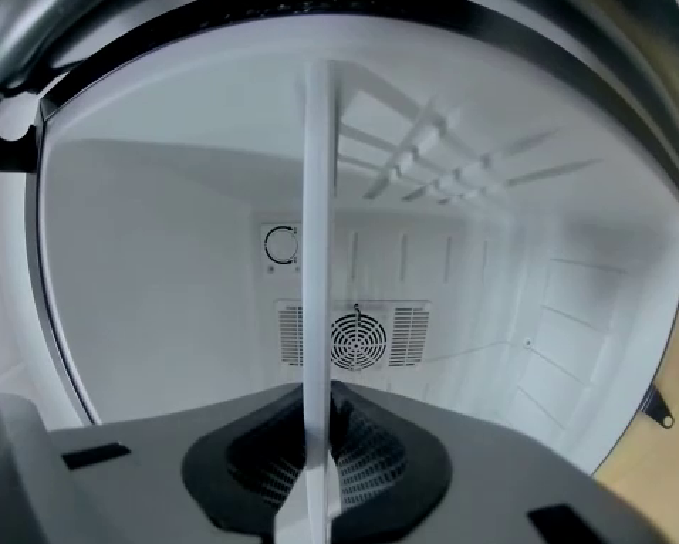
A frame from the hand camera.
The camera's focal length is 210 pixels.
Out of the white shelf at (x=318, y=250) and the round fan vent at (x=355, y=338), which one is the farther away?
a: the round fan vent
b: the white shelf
a
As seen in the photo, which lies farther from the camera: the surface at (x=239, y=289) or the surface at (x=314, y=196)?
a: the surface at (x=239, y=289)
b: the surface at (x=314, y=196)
a
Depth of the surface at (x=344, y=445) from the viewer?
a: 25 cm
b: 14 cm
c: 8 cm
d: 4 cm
c
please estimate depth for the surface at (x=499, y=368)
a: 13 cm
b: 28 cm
b
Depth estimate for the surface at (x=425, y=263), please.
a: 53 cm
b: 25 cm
b
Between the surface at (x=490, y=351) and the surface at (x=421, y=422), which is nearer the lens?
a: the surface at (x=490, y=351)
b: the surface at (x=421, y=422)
b
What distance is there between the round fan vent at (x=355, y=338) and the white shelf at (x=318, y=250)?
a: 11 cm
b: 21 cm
b
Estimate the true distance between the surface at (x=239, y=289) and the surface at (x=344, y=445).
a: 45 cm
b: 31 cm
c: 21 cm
c
